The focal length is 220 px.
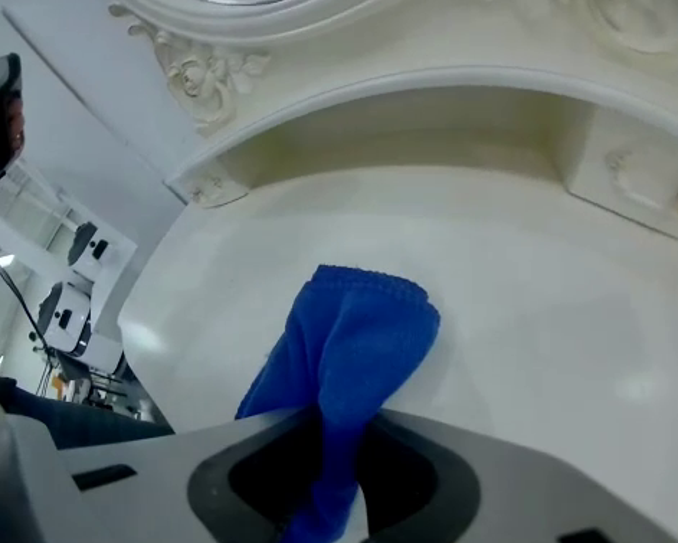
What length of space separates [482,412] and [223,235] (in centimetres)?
33.9

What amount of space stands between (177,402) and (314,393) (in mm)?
183

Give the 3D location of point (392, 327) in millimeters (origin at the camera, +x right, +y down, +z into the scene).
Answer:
(26, 26, 100)

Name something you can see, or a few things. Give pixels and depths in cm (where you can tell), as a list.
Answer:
- blue cloth (351, 336): 9.9 cm
- white tabletop (560, 329)

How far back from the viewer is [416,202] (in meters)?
0.177

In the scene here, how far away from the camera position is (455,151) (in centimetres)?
19.3

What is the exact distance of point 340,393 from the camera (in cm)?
8.6

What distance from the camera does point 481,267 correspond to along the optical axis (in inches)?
5.00

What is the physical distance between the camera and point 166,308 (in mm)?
266

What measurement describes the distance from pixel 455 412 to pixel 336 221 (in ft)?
0.579

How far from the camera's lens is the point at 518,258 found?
119 mm

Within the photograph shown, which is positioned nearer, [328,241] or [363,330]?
[363,330]

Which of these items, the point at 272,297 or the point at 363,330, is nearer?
the point at 363,330

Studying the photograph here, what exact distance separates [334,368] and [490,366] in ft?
0.276

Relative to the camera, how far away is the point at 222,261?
25.5 centimetres

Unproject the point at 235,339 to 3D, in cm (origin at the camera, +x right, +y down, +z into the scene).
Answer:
(-9.3, 5.9, 17.6)

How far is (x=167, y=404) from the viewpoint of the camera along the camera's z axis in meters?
0.170

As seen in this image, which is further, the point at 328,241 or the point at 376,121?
the point at 376,121
